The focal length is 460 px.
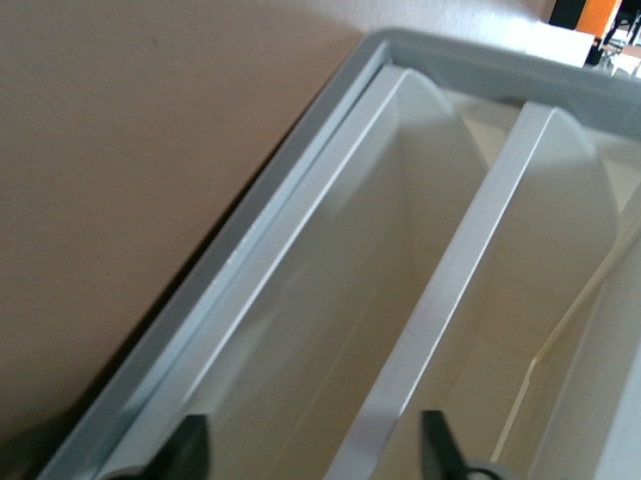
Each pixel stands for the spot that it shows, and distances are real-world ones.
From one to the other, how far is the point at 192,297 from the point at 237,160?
5.2 cm

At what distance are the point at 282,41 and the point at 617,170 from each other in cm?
14.8

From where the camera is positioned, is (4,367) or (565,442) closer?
(4,367)

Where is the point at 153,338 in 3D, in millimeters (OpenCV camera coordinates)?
(-56, 33, 157)

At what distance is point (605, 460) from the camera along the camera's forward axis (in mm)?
123

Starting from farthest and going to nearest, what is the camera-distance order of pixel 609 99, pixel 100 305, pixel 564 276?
1. pixel 564 276
2. pixel 609 99
3. pixel 100 305

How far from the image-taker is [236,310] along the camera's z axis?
0.161 meters

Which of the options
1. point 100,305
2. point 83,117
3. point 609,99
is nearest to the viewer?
point 83,117

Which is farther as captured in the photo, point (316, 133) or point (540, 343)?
point (540, 343)

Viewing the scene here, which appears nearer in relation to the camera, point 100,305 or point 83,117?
point 83,117

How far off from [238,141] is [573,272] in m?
0.212

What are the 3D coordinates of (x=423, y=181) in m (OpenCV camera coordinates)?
(0.058, -0.033, 0.257)

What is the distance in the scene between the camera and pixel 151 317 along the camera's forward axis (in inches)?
6.57

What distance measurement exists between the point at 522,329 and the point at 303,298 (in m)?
0.254

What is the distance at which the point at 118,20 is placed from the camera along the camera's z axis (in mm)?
116

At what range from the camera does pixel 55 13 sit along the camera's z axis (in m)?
0.104

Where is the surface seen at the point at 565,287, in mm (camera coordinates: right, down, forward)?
(157, 31, 286)

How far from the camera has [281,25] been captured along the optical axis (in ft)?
0.539

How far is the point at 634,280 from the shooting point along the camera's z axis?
176 mm

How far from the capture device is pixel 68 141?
11.7 centimetres

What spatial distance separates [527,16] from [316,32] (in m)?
0.371

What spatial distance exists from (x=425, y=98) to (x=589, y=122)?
0.223 ft

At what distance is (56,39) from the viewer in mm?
106
